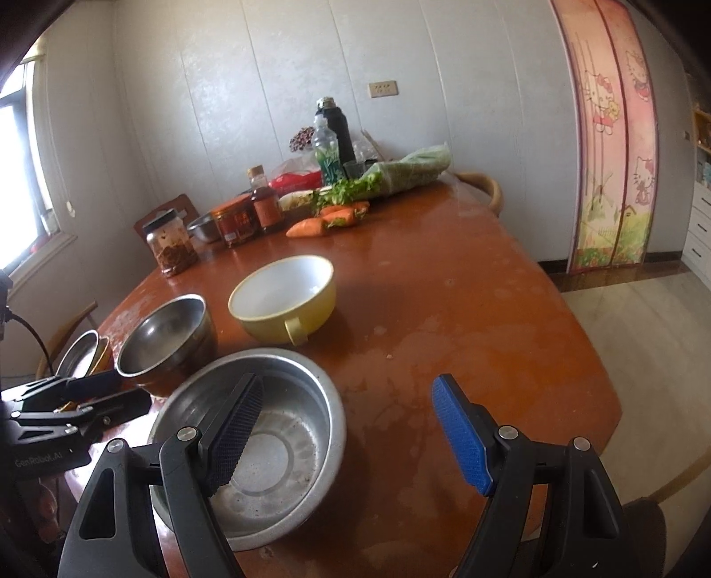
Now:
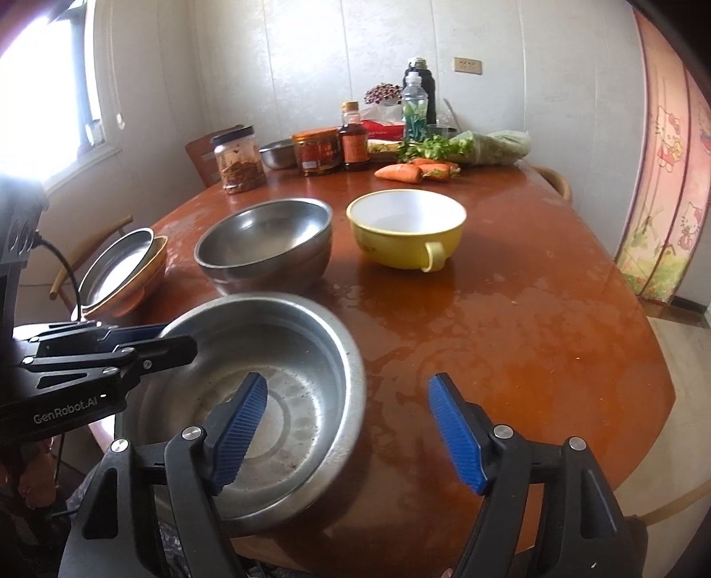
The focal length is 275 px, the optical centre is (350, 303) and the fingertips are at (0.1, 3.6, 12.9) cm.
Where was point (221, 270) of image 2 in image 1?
[138, 376]
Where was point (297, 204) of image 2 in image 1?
[189, 301]
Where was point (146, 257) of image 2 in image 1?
[95, 358]
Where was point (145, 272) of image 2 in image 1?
[96, 371]
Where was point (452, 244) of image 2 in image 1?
[321, 310]
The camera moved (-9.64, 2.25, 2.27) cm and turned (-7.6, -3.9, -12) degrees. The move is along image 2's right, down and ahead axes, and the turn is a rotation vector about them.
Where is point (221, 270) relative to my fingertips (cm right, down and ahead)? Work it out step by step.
Match in image 1: (138, 376)
Lens distortion: too large to triangulate
Depth by eye ≈ 16.7 cm
Right of the camera ≈ -8.6 cm
Down from the camera ≈ -2.2 cm
Offset = (right, down, depth) - fingertips = (-8.6, -2.2, 16.7) - (0.1, 3.6, 12.9) = (-8.7, -5.8, 3.8) cm
Between the fingers? no
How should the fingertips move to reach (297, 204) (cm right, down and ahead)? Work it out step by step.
Match in image 1: (189, 301)
Lens distortion: too large to triangulate
Depth by eye ≈ 23.8 cm
Right of the camera ≈ -4.9 cm
Down from the camera ≈ -9.2 cm
Offset = (right, down, depth) - fingertips = (-4.9, -9.2, 23.8) - (0.1, 3.6, 12.9) = (-5.0, -12.8, 10.9) cm
Between the fingers? no
